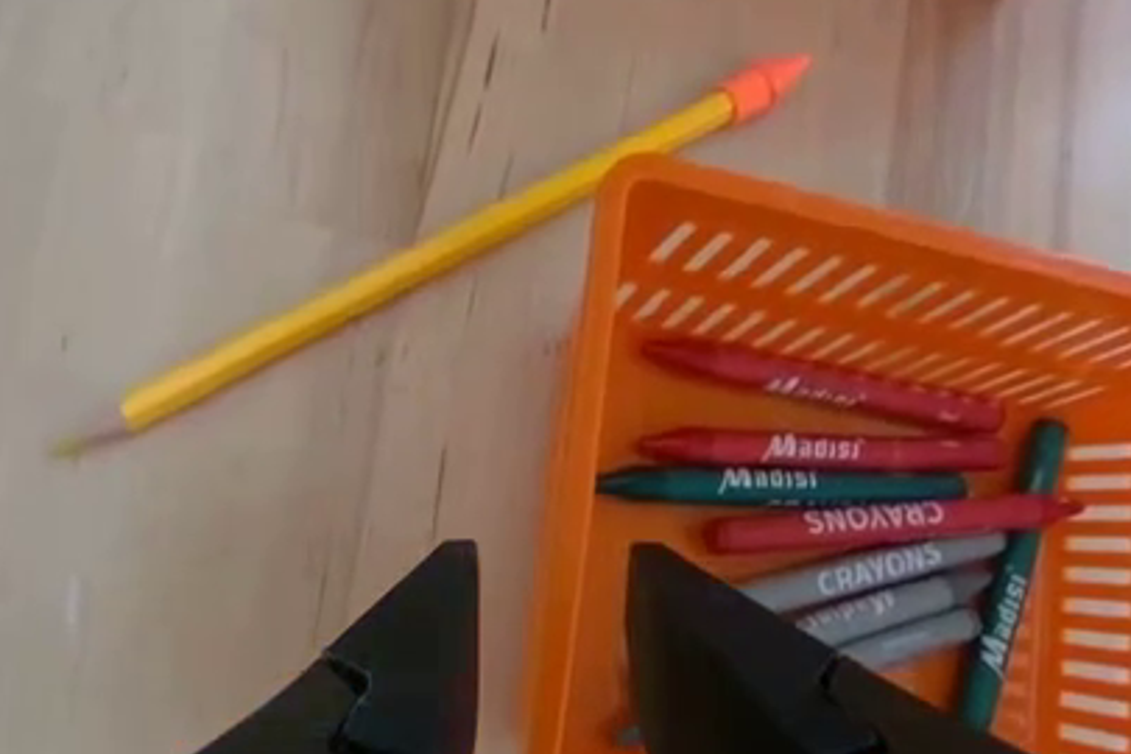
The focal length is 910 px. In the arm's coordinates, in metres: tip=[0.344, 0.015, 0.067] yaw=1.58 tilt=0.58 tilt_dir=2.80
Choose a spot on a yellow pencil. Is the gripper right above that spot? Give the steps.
Yellow pencil: at (747, 96)
Going straight down, the gripper lands at: (446, 582)
Error right in the picture: about 0.066 m
Error up in the picture: about 0.108 m
Picture right, in the arm's axes = (cos(yaw), sin(yaw)) = (cos(1.58), sin(1.58)) = (-0.009, 1.000)
Picture up, in the arm's axes = (-sin(yaw), cos(yaw)) = (-1.000, -0.009)
Move = error right * picture right + error up * picture up = 0.066 * (-0.009, 1.000) + 0.108 * (-1.000, -0.009) = (-0.109, 0.065) m
Target = tip + move = (0.344, 0.015) + (-0.109, 0.065) = (0.235, 0.080) m
Length of the move = sqrt((-0.109)^2 + 0.065^2) = 0.127 m
Lined up (within 0.02 m)? 0.127 >= 0.02, so no
